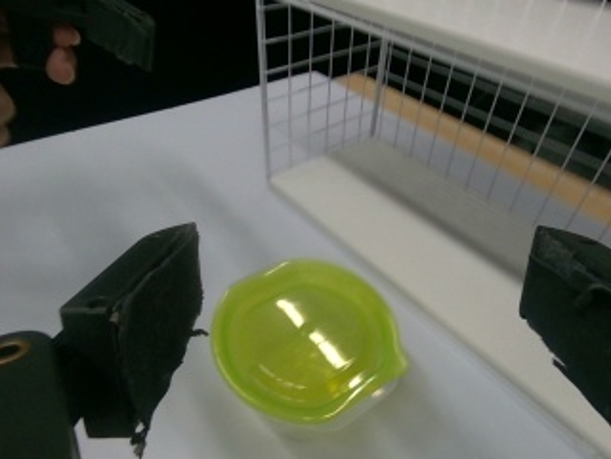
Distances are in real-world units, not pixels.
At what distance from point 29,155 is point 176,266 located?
1.634ft

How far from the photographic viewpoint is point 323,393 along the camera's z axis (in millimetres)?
211

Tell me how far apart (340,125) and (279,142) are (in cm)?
9.4

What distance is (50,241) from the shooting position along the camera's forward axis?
37.4 cm

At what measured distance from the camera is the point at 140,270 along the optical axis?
0.239ft

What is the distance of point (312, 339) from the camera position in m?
0.239

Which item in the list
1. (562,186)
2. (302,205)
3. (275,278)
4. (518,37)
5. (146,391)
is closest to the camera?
(146,391)

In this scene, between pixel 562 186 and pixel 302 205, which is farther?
pixel 562 186

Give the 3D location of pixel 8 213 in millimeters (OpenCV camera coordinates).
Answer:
(-282, -15, 402)

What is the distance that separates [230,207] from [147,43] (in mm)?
224

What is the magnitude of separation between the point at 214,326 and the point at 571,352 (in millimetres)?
192

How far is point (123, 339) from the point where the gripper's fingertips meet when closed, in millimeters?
64

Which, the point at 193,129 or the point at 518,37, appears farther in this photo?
the point at 193,129

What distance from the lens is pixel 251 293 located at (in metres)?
0.255

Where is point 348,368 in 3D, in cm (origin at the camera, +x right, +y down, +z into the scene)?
(2.3, 7.5, 22.4)

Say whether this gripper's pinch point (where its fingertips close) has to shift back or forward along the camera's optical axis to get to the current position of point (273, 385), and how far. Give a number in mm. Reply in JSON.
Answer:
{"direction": "forward", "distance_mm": 102}

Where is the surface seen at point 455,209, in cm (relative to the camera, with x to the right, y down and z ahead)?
(14.6, -1.9, 39.8)

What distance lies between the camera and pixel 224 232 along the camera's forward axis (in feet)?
1.272

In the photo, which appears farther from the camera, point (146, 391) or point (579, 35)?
point (579, 35)

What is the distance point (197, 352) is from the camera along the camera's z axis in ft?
0.957

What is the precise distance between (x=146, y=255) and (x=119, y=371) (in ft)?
0.071

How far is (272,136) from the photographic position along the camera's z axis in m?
0.521

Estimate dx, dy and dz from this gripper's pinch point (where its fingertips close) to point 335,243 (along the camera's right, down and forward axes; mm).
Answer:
(14, 7, 266)

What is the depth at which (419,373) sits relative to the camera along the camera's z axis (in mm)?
283

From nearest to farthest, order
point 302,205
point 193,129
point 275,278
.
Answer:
point 275,278, point 302,205, point 193,129

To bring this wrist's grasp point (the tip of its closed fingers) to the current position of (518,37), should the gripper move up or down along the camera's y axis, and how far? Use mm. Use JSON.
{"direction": "up", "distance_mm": 104}

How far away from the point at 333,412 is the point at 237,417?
0.086m
